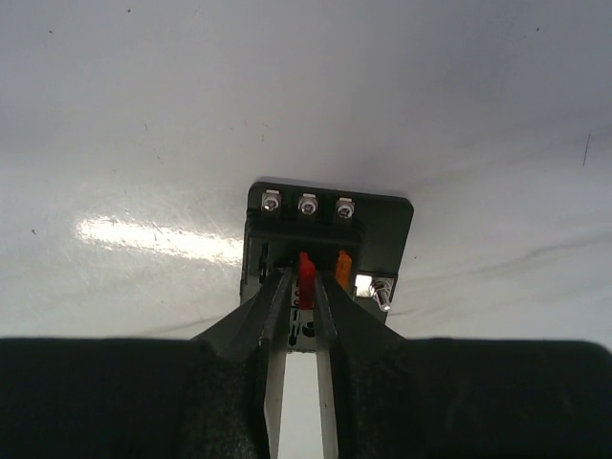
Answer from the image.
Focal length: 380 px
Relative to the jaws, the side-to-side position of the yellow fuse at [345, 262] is 0.021 m right.
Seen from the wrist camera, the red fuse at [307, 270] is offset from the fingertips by 0.005 m right.
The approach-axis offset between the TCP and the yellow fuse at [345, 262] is 0.007 m.
